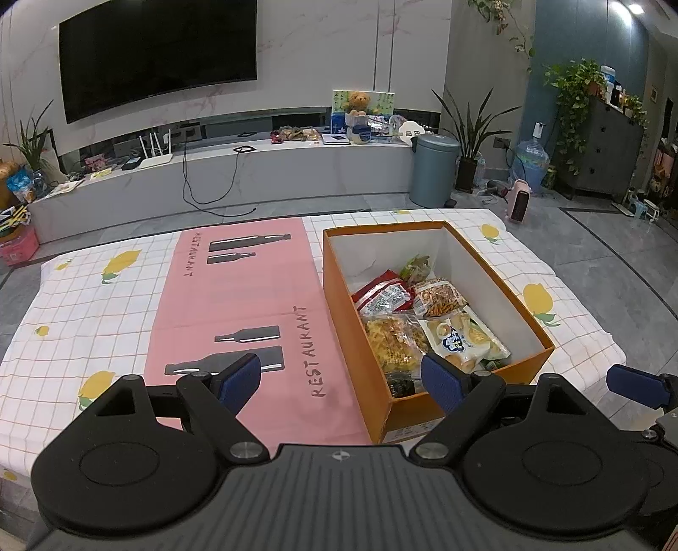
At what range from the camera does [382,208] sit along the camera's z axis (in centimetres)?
165.9

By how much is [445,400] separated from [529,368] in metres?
0.245

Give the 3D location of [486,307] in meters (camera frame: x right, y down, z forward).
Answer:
(0.207, 0.032, 0.412)

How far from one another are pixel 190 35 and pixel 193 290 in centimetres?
149.1

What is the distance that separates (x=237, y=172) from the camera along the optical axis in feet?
4.984

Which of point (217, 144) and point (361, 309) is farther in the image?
point (217, 144)

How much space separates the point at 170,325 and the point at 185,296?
0.230 feet

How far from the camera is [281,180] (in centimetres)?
160.9

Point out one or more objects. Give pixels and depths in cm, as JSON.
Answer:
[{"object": "table", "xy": [105, 304], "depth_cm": 46.2}, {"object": "pink runner", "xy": [237, 292], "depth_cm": 50.6}]

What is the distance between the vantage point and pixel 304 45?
4.474ft

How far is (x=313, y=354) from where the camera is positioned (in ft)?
1.361

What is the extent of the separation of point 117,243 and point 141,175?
101.9cm

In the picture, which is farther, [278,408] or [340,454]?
[278,408]

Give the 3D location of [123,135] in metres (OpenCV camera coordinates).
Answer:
(-1.292, -0.888, 1.410)

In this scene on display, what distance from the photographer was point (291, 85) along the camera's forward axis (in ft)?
4.942

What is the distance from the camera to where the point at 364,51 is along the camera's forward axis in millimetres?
1447

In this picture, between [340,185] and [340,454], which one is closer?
[340,454]

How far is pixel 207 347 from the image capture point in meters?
0.413
